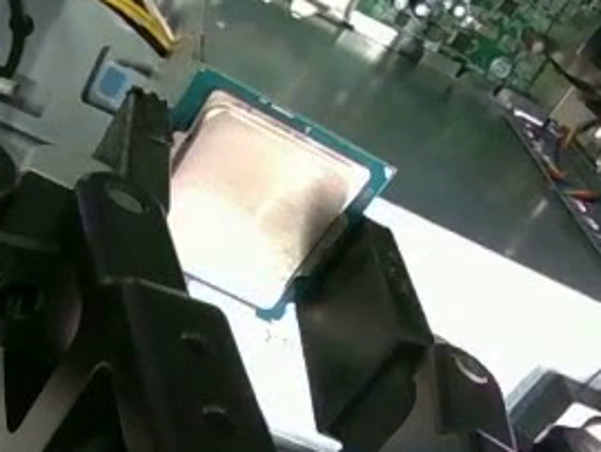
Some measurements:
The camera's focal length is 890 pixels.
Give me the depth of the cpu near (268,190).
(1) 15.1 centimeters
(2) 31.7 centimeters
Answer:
1
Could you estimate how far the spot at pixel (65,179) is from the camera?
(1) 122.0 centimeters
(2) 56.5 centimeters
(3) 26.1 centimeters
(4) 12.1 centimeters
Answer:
4
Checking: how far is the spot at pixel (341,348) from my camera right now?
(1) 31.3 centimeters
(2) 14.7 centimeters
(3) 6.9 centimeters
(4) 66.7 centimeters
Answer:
2
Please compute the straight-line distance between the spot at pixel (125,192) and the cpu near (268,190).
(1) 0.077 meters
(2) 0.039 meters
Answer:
2
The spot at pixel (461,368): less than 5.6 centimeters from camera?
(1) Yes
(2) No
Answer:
2
